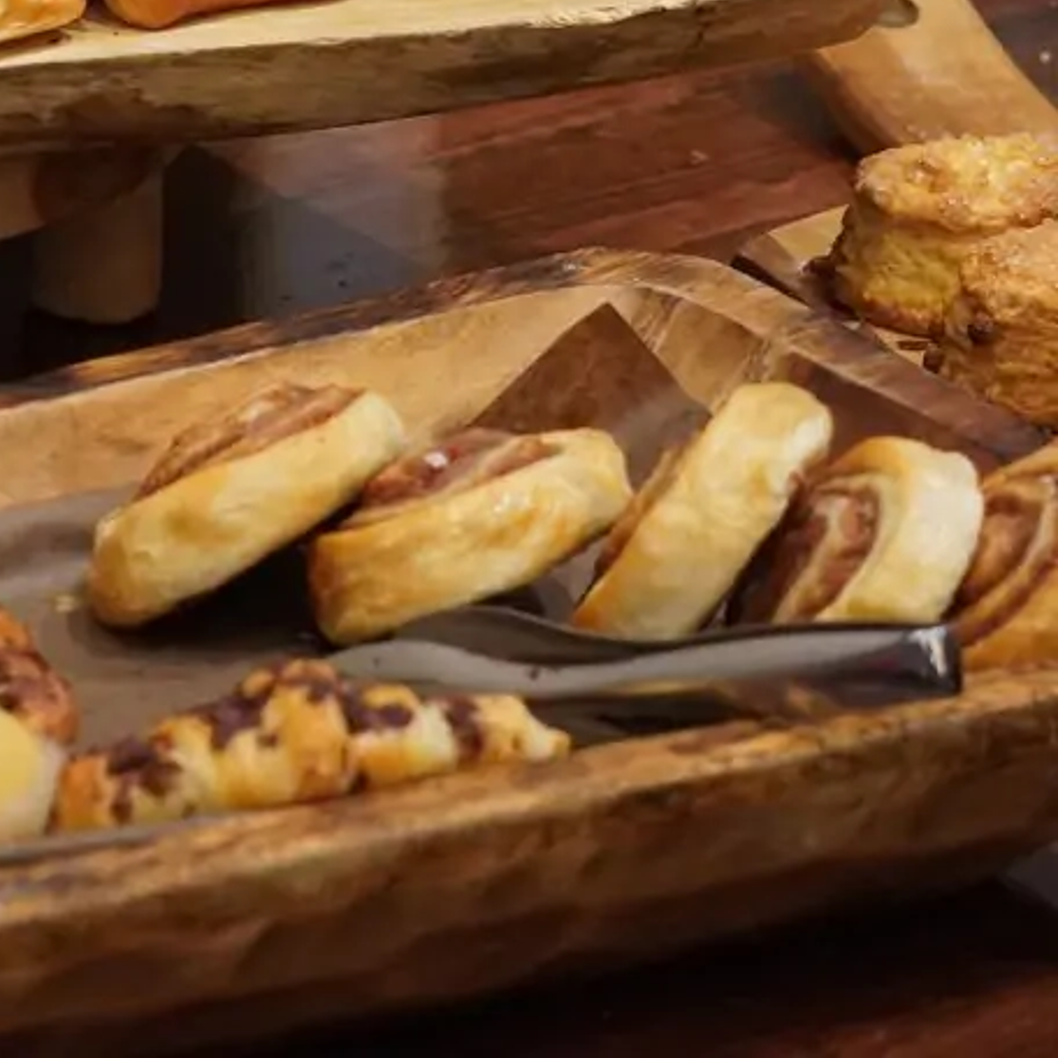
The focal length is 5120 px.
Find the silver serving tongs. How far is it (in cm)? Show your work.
Location: (667, 667)
Edge pixels: (328, 657), (959, 671)
Size in the image = √((959 − 328)² + (671 − 657)²) = 631 px
Physical size ≈ 13.1 cm
Depth = focal length × physical size ÷ size in the image = 5120 × 13.1 ÷ 631 = 106.3 cm
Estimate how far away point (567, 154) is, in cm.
160.7
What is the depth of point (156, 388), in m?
1.212
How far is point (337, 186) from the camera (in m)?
1.583
